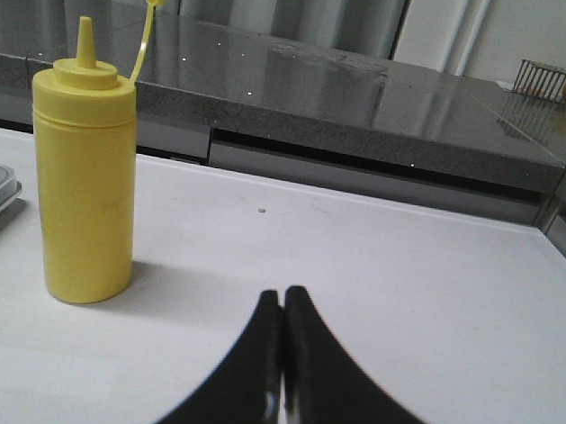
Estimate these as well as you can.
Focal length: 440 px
In this image, is the spot at <284, 242> over 20 cm away from the camera? Yes
Check which of the spot at <153, 229> and the spot at <415, 413> is farther from the camera. Reply in plain English. The spot at <153, 229> is the more distant one.
How much further from the camera does the spot at <460, 142> appear to be than the spot at <79, 300> (cm)? Reply in plain English. I'd say 23.4 cm.
